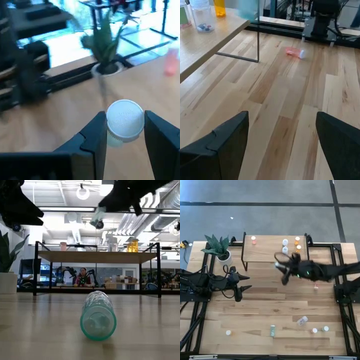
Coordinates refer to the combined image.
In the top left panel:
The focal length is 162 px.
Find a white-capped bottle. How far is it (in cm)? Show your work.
Location: (123, 120)
Edge pixels: (124, 99), (126, 142)
Size in pixels = sqrt((126 - 124)^2 + (142 - 99)^2) = 43 px
Real size ≈ 2.7 cm
Depth = focal length * real size / size in pixels = 162 * 2.7 / 43 = 10.2 cm
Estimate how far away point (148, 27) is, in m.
3.301
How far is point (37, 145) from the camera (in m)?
0.399
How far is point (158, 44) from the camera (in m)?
2.692
